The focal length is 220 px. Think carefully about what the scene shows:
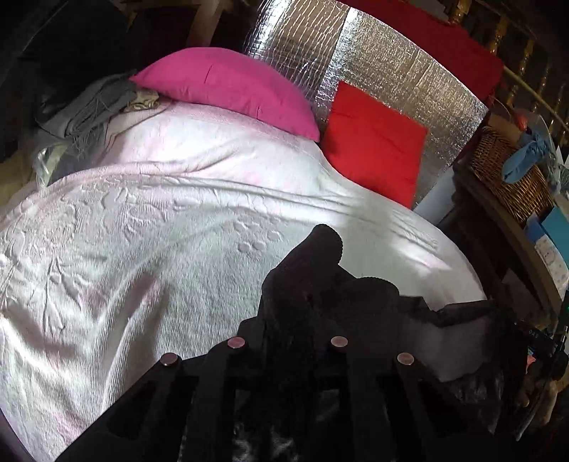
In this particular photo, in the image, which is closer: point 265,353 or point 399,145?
point 265,353

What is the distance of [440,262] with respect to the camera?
454mm

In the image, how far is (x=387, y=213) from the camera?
51.2 centimetres

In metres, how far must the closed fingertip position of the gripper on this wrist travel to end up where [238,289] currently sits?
0.114

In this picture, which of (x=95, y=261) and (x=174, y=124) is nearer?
(x=95, y=261)

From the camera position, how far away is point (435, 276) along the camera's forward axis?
0.399 m

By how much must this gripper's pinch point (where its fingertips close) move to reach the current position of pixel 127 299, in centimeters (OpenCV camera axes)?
(-14.9, 1.8, 3.6)

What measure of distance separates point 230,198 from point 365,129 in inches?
22.38

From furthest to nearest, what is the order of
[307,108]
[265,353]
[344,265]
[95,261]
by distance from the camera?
[307,108]
[344,265]
[95,261]
[265,353]

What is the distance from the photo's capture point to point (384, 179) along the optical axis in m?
0.645

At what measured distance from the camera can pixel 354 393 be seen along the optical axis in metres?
0.052

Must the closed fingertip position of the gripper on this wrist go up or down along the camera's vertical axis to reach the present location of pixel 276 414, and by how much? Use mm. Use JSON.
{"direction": "down", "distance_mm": 29}

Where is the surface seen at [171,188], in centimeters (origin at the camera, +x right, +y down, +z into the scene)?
(-17.7, -8.8, 30.8)

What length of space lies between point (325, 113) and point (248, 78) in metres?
0.482

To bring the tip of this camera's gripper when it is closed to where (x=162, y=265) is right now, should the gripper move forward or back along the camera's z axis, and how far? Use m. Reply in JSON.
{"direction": "forward", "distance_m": 0.080}

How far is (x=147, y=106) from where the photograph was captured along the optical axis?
1.034ft

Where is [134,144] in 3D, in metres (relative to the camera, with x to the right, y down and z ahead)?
(-0.302, -0.204, 0.334)

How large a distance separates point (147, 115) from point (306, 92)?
0.602 meters

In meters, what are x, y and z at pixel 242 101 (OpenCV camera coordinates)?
(-0.075, -0.263, 0.335)

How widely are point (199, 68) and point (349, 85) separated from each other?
0.592 m

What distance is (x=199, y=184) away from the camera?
34.0cm

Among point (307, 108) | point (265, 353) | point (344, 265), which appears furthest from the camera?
point (307, 108)

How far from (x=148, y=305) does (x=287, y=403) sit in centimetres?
16.7

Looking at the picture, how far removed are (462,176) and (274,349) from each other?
111.2 centimetres

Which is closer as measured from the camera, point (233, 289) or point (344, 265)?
point (233, 289)

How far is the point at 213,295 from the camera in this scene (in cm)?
21.6

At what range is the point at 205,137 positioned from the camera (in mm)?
364
